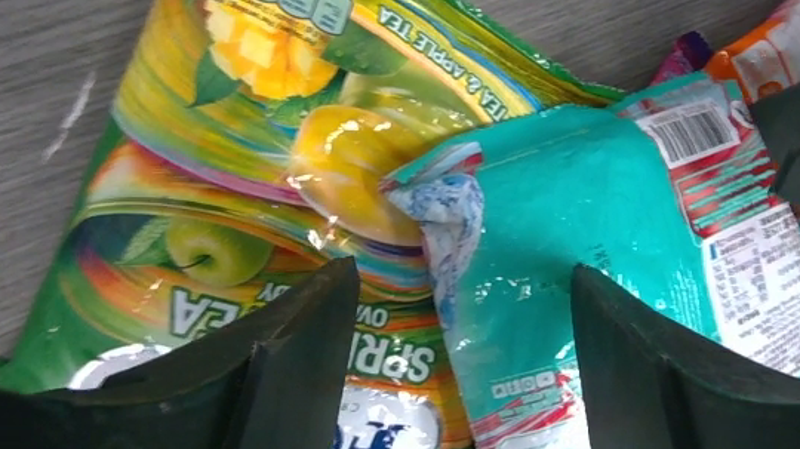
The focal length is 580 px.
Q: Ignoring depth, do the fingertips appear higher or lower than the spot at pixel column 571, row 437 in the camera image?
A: Higher.
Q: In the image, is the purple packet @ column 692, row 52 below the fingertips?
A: No.
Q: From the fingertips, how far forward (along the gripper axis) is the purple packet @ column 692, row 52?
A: Roughly 4.1 in.
